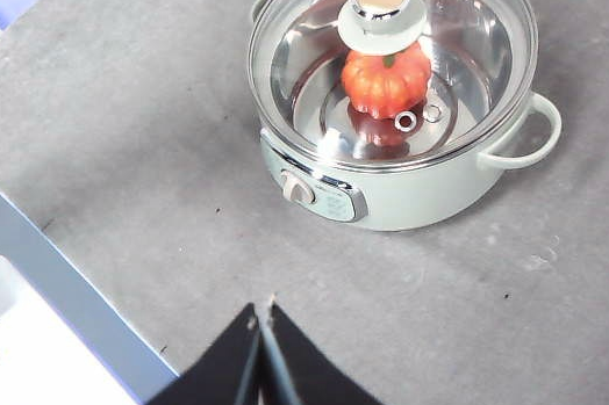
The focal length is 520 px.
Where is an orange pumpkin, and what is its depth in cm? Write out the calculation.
Pixel: (382, 86)
Edge pixels: (344, 88), (428, 76)
Apparent size = sqrt((428 - 344)**2 + (88 - 76)**2) = 85 px
Physical size ~ 7.7 cm
Depth = focal length * physical size / apparent size = 520 * 7.7 / 85 = 47.1 cm
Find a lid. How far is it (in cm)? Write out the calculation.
Pixel: (410, 34)
Edge pixels: (250, 55), (535, 55)
Apparent size = 535 - 250 = 285 px
Physical size ~ 24.0 cm
Depth = focal length * physical size / apparent size = 520 * 24.0 / 285 = 43.8 cm
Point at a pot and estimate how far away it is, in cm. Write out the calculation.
Pixel: (362, 167)
Edge pixels: (260, 117), (536, 46)
Apparent size = sqrt((536 - 260)**2 + (117 - 46)**2) = 285 px
Physical size ~ 22.7 cm
Depth = focal length * physical size / apparent size = 520 * 22.7 / 285 = 41.4 cm
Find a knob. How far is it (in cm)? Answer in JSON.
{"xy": [296, 190], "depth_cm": 46.6}
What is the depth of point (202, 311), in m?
0.54
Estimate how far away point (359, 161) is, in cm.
41.2
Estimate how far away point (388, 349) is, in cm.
47.8
